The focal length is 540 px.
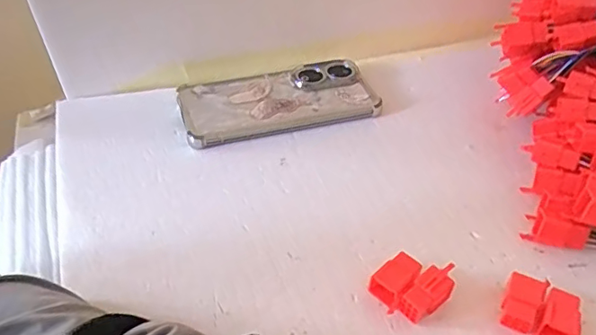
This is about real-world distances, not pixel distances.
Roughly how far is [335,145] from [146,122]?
15.9 centimetres

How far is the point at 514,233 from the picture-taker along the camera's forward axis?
1.220 feet

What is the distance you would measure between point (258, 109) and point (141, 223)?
0.459ft

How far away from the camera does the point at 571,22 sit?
1.364 ft

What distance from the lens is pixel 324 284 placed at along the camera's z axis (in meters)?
0.336

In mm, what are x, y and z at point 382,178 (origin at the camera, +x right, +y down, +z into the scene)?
(64, 8, 410)

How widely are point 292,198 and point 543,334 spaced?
180mm

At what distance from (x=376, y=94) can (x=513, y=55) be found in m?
0.114

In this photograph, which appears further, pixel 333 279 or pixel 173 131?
pixel 173 131

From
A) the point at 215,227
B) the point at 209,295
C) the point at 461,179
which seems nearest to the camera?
the point at 209,295

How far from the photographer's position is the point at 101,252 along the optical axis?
353 mm

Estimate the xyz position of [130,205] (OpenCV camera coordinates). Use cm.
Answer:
(-11.8, 2.7, 38.0)

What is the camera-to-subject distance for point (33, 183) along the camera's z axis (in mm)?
417

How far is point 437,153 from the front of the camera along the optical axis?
435 millimetres

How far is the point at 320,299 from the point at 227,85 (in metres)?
0.221

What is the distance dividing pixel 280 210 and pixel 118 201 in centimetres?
11.6

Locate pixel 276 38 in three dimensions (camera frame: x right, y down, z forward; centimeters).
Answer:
(-2.0, -11.8, 49.2)

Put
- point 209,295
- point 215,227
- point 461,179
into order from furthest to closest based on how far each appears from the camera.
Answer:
point 461,179, point 215,227, point 209,295

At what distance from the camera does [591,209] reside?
0.339m

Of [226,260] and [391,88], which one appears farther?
[391,88]

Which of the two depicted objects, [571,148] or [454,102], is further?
[454,102]

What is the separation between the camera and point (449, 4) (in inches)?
21.61

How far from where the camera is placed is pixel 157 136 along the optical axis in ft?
1.439
